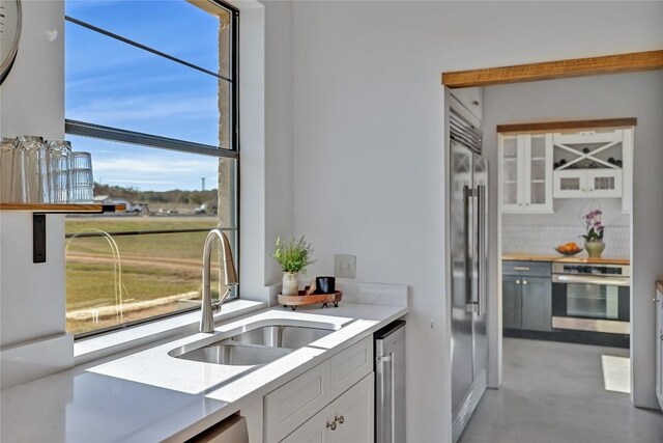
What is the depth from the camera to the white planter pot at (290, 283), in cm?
266.6
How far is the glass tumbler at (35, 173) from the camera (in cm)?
145.5
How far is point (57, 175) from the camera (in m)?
1.50
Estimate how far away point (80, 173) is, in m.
1.54
